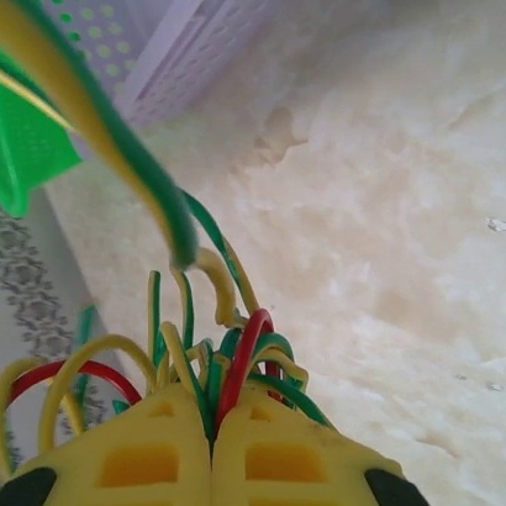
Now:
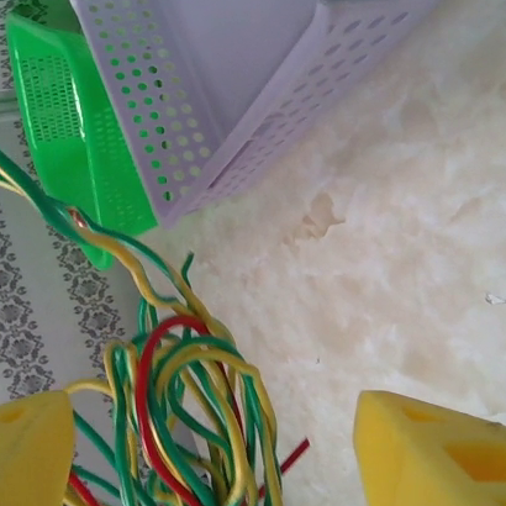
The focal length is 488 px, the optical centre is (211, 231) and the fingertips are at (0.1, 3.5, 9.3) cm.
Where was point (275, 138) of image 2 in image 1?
[221, 34]
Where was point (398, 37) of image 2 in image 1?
out of view
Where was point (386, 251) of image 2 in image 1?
[361, 173]
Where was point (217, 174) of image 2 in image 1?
[144, 84]
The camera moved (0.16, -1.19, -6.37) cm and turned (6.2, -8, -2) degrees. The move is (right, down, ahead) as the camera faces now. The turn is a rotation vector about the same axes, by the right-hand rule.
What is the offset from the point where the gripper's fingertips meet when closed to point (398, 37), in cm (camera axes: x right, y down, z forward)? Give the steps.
In image 1: out of view, so can't triangulate
Depth ~ 23.9 cm
Right of the camera = (x - centre x) * depth / focal length = (398 - 211) * 23.9 / 488 = 9.2 cm
Down from the camera = (y - centre y) * depth / focal length = (37 - 231) * 23.9 / 488 = -9.5 cm
From the fingertips = (right, down, depth) - fingertips = (9.2, -9.5, 23.9) - (0.1, 3.5, 9.3) = (9.1, -13.0, 14.6) cm
Between the fingers? no
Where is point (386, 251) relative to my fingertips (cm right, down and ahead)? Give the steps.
In image 1: (361, 173)
Lens distortion: small
Without the rotation = (361, 173) rotated by (-6.2, 8, 2) degrees = (439, 231)
Parallax in x = 439 - 386 = 53 px
Pixels from centre = 439 - 211 = 228 px
Depth = (focal length * move right - pixels from centre * move ahead) / parallax = (488 * 0.16 - 228 * (-6.37)) / 53 = (78.08 - (-1452.36)) / 53 = 1530.44 / 53 = 28.9 cm
Right of the camera = (x - centre x) * depth / focal length = (386 - 211) * 28.9 / 488 = 10.4 cm
Down from the camera = (y - centre y) * depth / focal length = (251 - 231) * 28.9 / 488 = 1.2 cm
From the fingertips = (right, down, depth) - fingertips = (10.4, 1.2, 28.9) - (0.1, 3.5, 9.3) = (10.3, -2.3, 19.6) cm
Between the fingers? no
